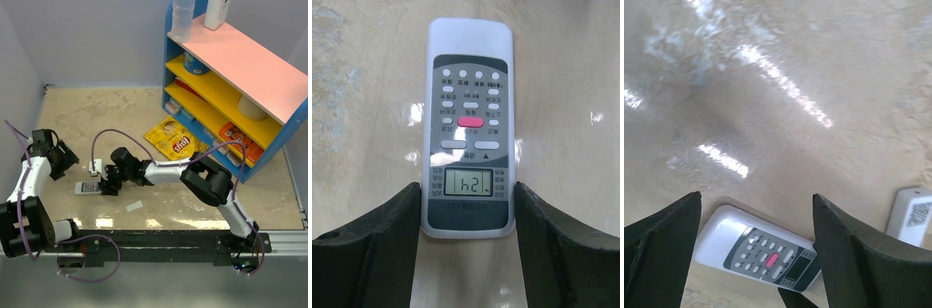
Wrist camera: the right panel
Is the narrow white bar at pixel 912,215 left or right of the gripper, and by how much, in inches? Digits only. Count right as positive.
6.2
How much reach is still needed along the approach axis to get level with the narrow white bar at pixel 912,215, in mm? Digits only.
44
